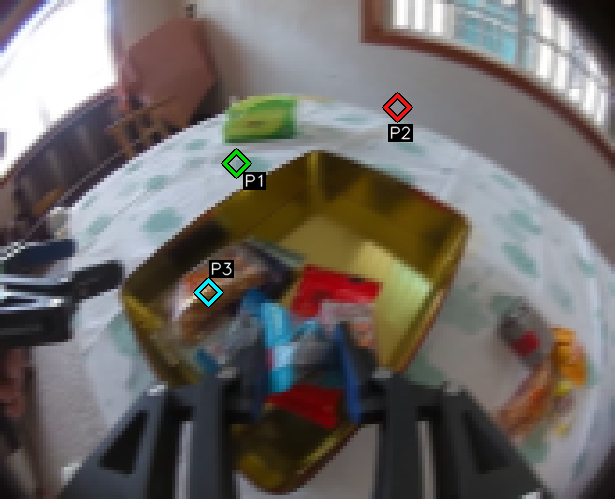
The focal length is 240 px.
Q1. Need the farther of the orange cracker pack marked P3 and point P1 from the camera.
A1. Point P1

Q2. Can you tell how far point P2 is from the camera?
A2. 92.1 cm

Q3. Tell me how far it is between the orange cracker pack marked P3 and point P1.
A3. 24.7 cm

